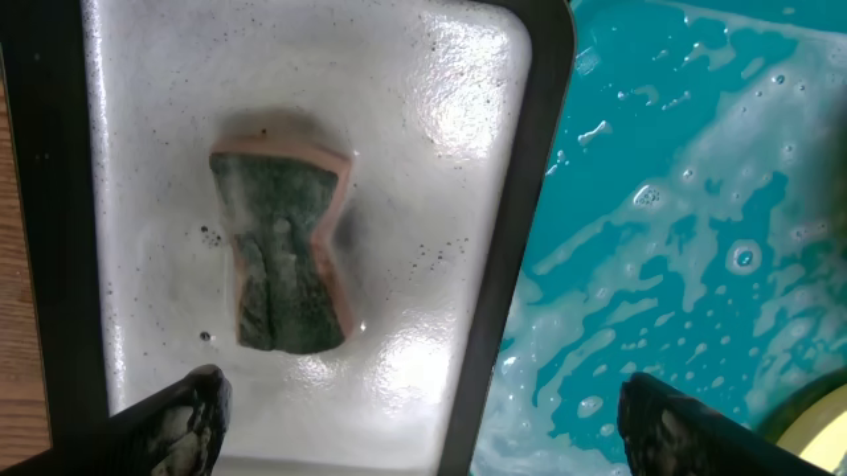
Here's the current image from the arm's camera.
To get the sponge closer to the gripper, should someone slide it right or left in the camera image? right
Splitting the image down the middle and listing items per half, on which half's list, right or left, does the sponge appear? left
